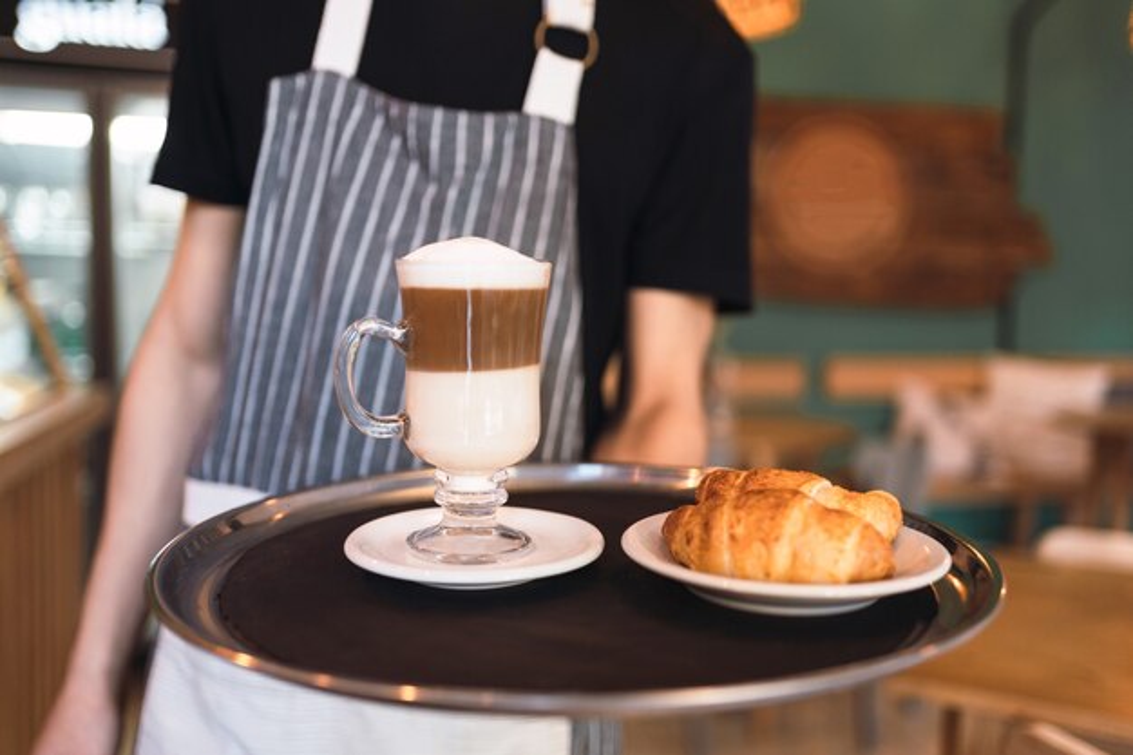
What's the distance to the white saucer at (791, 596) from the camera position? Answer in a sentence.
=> That's 71.8 cm.
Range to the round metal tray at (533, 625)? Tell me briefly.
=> 72.2 cm.
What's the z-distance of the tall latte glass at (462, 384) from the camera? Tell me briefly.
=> Close to 85.9 cm.
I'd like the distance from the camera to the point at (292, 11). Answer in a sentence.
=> Its depth is about 114.6 cm.
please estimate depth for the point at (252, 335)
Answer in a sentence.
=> It's roughly 110.7 cm from the lens.
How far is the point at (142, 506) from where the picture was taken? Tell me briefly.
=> Approximately 114.4 cm.
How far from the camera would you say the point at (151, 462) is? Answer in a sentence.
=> The camera is 114.6 cm from the point at (151, 462).
